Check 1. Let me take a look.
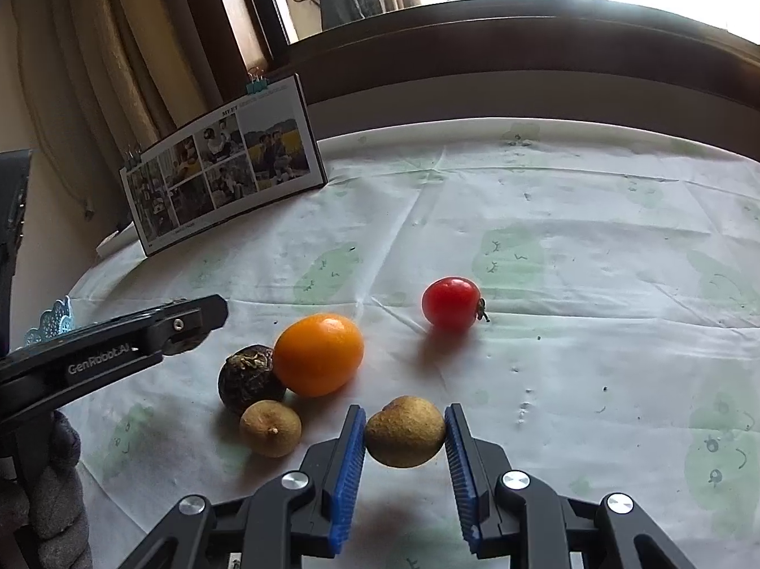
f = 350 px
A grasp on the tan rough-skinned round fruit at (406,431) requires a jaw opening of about 2.7 centimeters.
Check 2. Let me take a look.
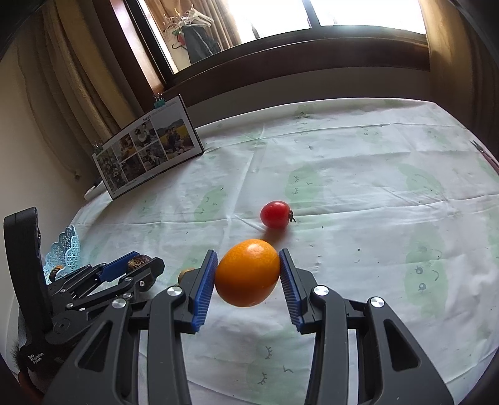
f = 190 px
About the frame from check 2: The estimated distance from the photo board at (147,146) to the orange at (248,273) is 40.3 centimeters.
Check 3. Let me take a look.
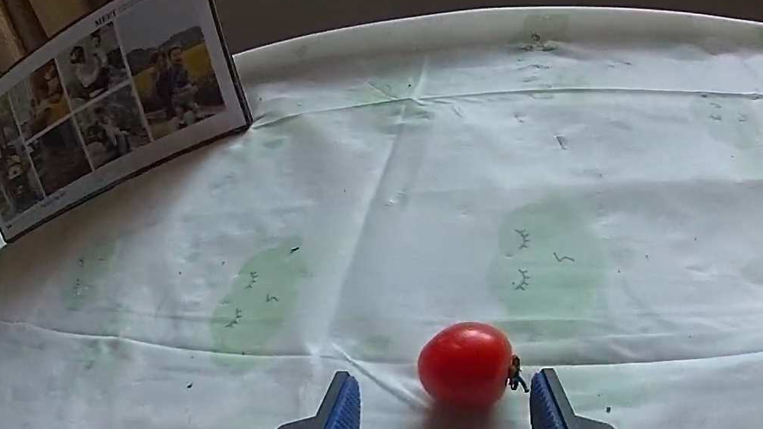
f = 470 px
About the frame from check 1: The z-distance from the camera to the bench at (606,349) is 14.6 centimeters.
